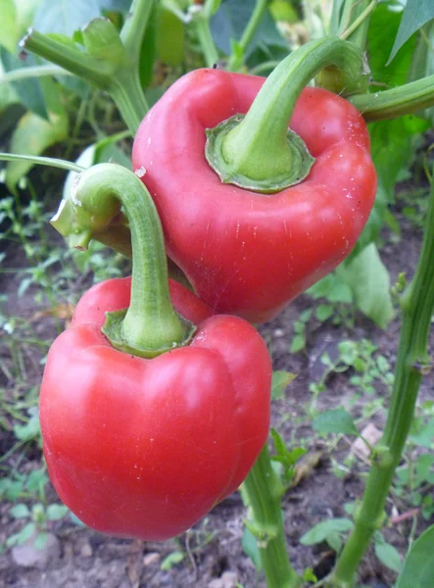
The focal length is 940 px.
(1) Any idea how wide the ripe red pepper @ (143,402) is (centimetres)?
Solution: 7.5
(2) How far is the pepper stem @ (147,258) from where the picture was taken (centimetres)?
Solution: 30.4
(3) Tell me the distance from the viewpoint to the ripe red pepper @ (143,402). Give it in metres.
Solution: 0.301
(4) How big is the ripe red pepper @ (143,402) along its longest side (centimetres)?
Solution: 12.2
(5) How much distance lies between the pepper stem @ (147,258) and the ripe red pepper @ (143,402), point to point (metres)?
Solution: 0.046
